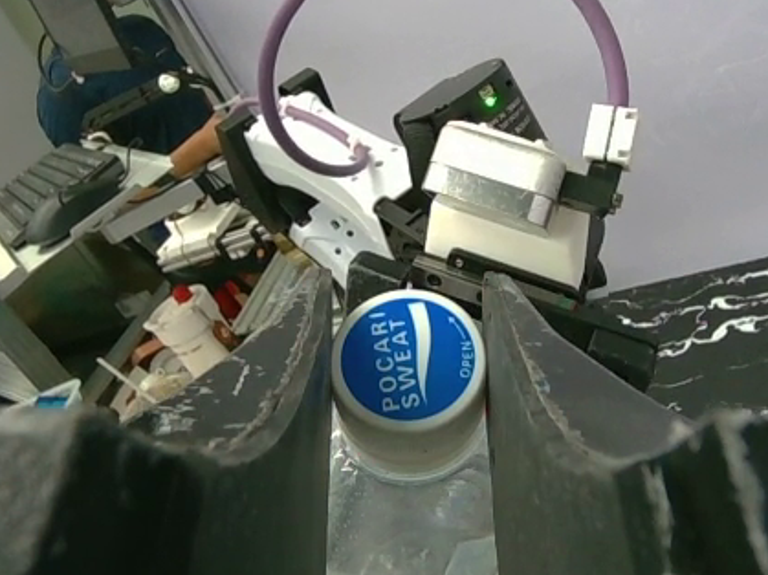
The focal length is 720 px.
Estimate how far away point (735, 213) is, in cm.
81.8
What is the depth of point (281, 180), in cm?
55.5
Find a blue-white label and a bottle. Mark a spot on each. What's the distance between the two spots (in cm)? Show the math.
Blue-white label: pixel (409, 354), depth ≈ 13.2 cm
Bottle: pixel (409, 522), depth ≈ 14.9 cm
Offset in the image plane ≈ 3.9 cm
Depth offset = 14.9 - 13.2 = 1.7 cm
Straight-line distance = √(offset in the image plane² + depth offset²) = √(3.9² + 1.7²) = 4.3 cm
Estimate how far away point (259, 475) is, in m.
0.075
